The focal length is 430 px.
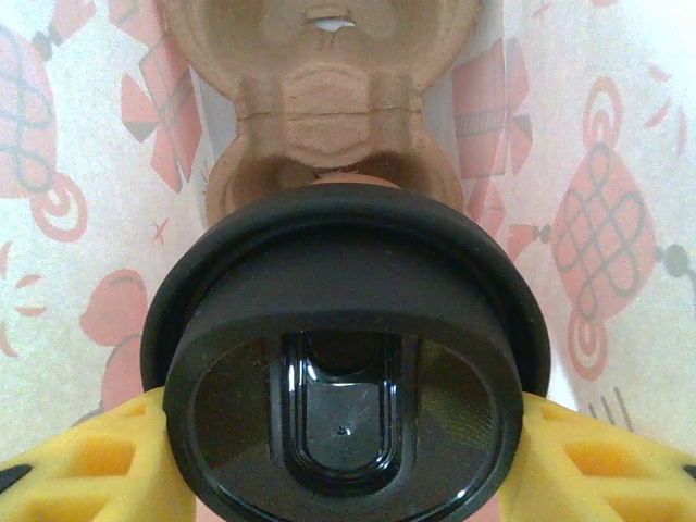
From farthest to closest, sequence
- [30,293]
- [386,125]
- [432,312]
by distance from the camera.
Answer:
[386,125] > [30,293] > [432,312]

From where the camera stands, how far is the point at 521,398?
7.2cm

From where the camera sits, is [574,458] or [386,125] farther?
[386,125]

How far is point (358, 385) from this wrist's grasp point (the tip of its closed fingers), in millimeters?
19

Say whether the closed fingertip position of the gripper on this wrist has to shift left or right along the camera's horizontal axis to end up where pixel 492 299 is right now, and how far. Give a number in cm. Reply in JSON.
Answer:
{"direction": "right", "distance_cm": 2.7}

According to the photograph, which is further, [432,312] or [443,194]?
[443,194]

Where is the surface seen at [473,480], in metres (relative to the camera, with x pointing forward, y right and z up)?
(0.069, 0.020, -0.036)

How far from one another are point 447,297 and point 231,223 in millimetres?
40

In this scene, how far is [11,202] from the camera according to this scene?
8.7 centimetres

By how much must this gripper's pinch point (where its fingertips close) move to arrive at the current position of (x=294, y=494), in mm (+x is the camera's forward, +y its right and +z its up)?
(-13, -12, -10)

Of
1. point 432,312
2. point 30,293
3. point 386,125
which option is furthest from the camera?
point 386,125

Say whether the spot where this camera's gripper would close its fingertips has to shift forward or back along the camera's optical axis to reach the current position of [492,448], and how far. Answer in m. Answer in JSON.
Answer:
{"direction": "back", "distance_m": 0.025}

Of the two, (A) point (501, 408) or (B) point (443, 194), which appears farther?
(B) point (443, 194)

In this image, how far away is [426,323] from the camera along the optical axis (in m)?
0.063

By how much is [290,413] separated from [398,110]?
120 millimetres

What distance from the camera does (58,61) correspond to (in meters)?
0.100

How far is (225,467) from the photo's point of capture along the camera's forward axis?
0.065 meters

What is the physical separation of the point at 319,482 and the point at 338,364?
0.024m

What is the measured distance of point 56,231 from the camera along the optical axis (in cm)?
9.8

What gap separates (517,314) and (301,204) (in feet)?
0.153

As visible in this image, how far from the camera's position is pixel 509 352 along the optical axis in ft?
0.238

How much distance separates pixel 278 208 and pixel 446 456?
5.5cm

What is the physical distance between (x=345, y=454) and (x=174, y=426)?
32 millimetres

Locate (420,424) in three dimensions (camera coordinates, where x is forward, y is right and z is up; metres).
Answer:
(0.077, 0.012, -0.030)

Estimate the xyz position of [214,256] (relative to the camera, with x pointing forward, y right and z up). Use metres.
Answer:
(0.077, -0.025, 0.000)

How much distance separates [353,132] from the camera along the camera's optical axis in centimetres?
16.0

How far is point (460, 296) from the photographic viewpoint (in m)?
0.072
